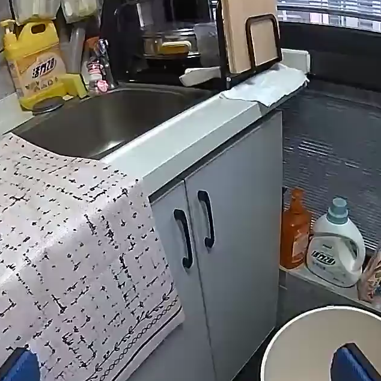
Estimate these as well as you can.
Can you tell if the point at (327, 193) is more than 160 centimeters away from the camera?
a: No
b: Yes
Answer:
a: No
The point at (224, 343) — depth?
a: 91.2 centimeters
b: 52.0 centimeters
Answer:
a: 91.2 centimeters
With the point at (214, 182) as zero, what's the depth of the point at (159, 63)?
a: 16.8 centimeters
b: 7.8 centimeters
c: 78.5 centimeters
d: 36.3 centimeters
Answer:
a: 16.8 centimeters
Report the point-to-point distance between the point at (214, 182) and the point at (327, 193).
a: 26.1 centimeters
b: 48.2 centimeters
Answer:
b: 48.2 centimeters
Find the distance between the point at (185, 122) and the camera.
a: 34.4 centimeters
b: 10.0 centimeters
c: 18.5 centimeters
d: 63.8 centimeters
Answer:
d: 63.8 centimeters
